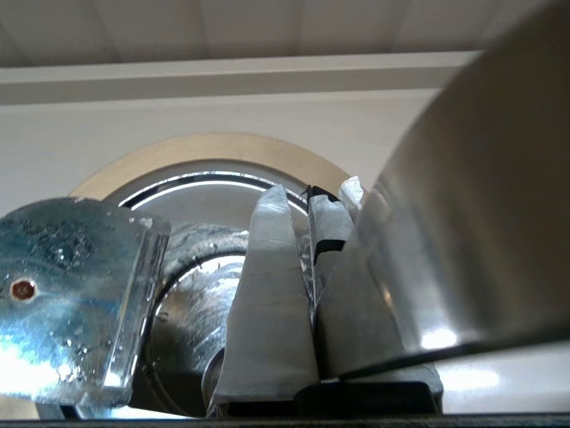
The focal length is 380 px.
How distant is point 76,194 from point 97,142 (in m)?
0.055

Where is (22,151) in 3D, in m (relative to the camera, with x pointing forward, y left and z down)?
(0.300, 0.213, -0.050)

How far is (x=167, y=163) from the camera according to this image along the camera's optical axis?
0.969ft

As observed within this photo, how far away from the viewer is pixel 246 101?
328 mm

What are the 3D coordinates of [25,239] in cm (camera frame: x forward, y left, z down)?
(21.7, 15.2, 1.5)

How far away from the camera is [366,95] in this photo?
13.24 inches

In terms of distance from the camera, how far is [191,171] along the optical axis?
0.968ft

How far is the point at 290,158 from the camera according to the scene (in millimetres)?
307

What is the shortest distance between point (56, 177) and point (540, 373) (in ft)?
1.247

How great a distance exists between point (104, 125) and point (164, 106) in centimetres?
5.2

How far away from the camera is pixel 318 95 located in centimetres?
33.4

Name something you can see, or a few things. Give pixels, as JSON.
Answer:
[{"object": "ladle handle", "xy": [511, 208]}]

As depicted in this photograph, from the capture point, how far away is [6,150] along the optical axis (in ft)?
0.983

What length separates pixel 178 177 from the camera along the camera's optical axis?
0.293 meters

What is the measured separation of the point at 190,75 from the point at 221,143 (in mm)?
59
